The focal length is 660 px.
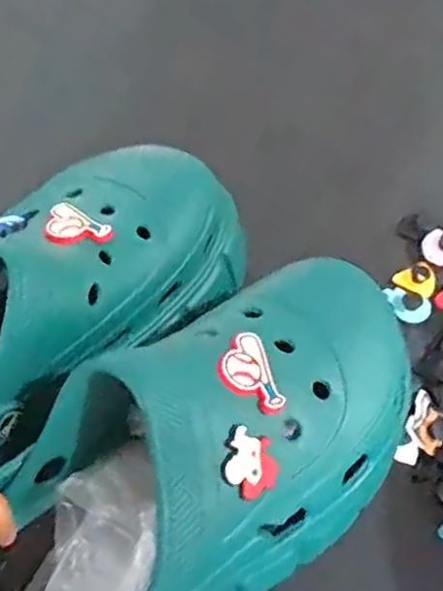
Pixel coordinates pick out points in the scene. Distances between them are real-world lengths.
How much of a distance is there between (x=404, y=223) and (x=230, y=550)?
257 mm

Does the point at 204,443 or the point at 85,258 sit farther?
the point at 85,258

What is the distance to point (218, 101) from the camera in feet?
1.746

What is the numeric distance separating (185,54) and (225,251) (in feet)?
0.802

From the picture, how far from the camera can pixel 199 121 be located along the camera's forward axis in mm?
527

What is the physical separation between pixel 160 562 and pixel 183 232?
0.166 metres

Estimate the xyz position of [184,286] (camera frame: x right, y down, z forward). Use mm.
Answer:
(-20, -4, 346)

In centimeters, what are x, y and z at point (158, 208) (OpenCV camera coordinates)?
(-3.2, -4.3, 34.4)

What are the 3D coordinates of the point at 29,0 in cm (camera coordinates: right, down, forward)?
(-16.1, -24.2, 59.0)

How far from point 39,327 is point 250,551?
0.428 feet

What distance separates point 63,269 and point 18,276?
0.023 metres

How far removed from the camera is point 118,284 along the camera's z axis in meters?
0.311

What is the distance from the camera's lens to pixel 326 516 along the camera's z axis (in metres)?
0.287

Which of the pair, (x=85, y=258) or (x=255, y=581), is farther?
(x=85, y=258)

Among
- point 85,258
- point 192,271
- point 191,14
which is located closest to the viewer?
point 85,258

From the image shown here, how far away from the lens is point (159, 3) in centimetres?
56.0

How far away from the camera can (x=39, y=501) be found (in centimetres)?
28.0

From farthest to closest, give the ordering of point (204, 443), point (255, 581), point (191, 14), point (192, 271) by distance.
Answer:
1. point (191, 14)
2. point (192, 271)
3. point (255, 581)
4. point (204, 443)

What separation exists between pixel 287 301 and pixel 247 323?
2.5 cm

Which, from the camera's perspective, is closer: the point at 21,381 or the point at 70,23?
the point at 21,381

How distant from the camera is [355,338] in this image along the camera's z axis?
305 millimetres

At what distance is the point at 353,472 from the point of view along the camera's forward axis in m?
0.287

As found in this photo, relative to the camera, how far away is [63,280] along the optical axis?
0.294 m
